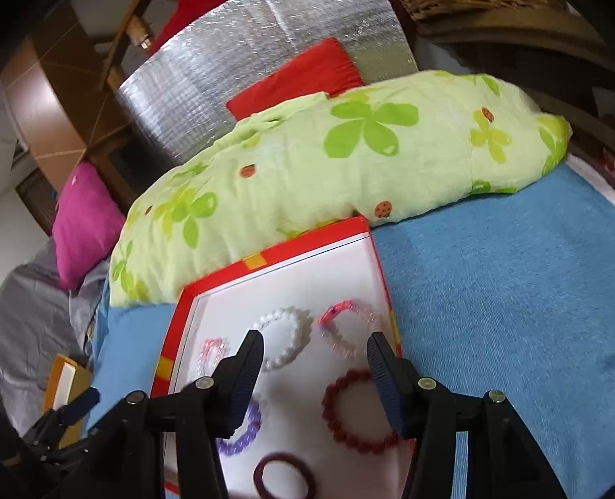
Depth ordering question: the spot at 198,404 in front of the spot at 500,128 relative to the camera?
a. No
b. Yes
Answer: b
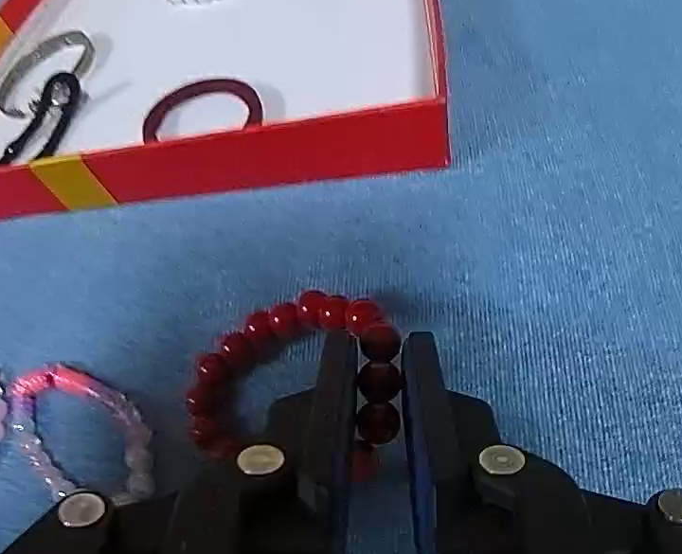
Depth ordering question: the spot at 2,210 in front of the spot at 606,210 relative to the camera?
a. Yes
b. No
Answer: b
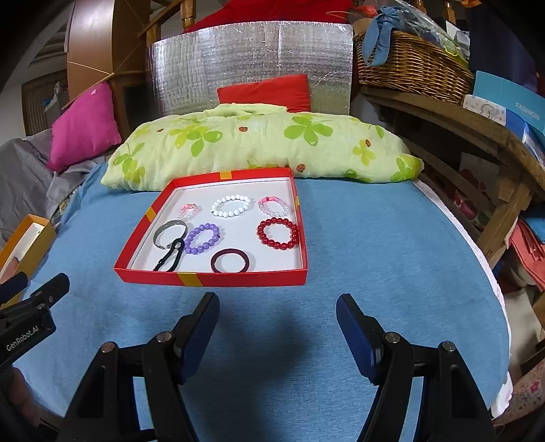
Depth ordering question: the spot at 182,303 in front of the spot at 170,133 relative to the camera?
a. No
b. Yes
Answer: b
